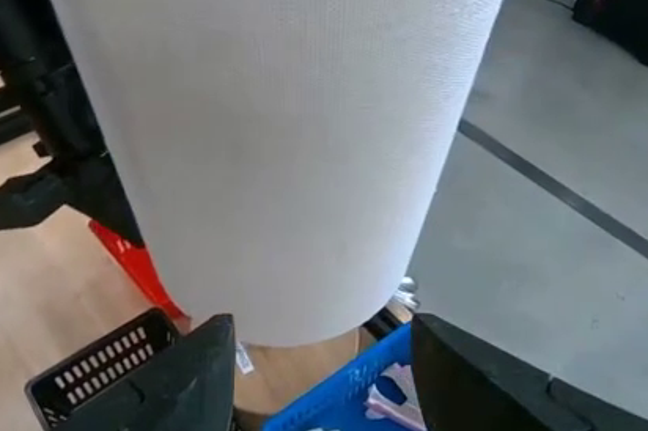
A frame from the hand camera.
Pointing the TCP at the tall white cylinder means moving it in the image up.
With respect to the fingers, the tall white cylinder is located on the left.
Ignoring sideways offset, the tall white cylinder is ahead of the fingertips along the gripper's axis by 0.048 meters.
